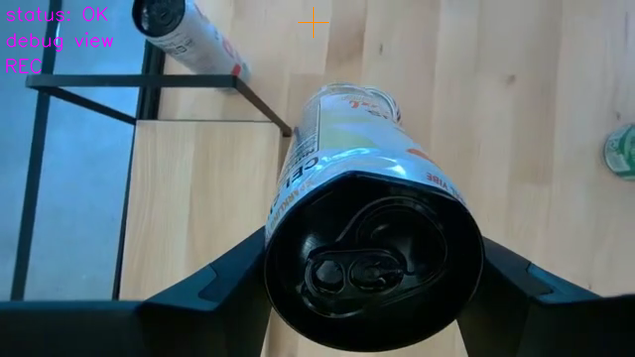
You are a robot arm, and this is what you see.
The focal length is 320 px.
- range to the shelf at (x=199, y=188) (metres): 0.399
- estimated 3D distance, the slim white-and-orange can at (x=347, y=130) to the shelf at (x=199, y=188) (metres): 0.338
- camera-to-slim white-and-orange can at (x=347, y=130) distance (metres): 0.100
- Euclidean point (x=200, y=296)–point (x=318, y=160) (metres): 0.043
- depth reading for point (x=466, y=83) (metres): 0.397
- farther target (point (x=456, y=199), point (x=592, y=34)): point (x=592, y=34)
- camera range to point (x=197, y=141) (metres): 0.404
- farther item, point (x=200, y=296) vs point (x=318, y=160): point (x=318, y=160)
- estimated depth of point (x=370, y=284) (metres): 0.080
